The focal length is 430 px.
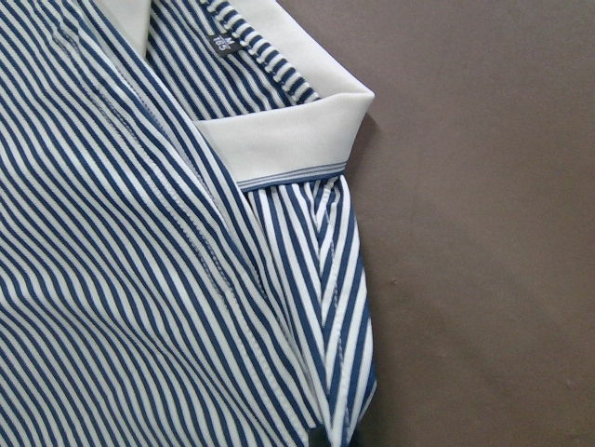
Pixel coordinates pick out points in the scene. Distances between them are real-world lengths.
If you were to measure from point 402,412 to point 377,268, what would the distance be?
67 millimetres

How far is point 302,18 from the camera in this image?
0.227m

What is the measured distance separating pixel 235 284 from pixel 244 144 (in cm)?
6.8

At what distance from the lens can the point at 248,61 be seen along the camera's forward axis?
0.220 m

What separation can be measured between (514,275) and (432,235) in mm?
41

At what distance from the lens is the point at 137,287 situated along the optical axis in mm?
219

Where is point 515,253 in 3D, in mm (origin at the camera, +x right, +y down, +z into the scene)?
(102, 15, 202)

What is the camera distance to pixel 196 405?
0.211 m

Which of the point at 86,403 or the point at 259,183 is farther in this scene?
the point at 86,403

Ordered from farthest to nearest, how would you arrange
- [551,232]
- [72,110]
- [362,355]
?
1. [72,110]
2. [551,232]
3. [362,355]

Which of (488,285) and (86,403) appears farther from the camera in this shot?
(86,403)

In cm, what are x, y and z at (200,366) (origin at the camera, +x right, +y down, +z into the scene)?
(-4.8, 7.0, 20.9)

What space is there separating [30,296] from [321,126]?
0.180m

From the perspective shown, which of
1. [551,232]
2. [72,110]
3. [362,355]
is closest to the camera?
[362,355]

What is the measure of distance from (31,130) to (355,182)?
0.583 ft

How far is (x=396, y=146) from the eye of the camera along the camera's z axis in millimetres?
213

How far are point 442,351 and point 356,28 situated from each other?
0.166 meters

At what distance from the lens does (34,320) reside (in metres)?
0.235

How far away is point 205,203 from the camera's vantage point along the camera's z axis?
0.206m

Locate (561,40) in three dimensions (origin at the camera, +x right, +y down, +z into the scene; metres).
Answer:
(0.129, -0.089, 0.209)

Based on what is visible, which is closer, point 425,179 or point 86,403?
point 425,179

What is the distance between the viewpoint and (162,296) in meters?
0.213

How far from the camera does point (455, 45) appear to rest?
0.704 feet
